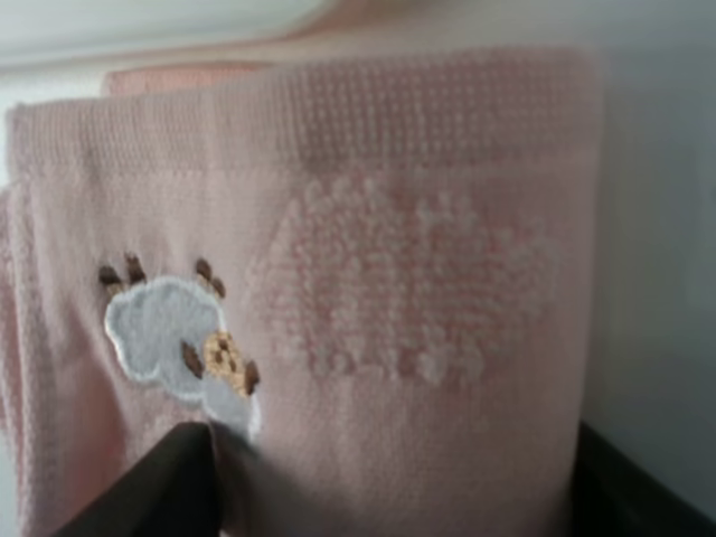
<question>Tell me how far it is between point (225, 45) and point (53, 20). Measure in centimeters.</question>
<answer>5.7</answer>
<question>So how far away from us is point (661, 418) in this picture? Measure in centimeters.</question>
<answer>11.4</answer>
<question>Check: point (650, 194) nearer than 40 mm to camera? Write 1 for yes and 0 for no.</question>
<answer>0</answer>
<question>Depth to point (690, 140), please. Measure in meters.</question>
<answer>0.104</answer>
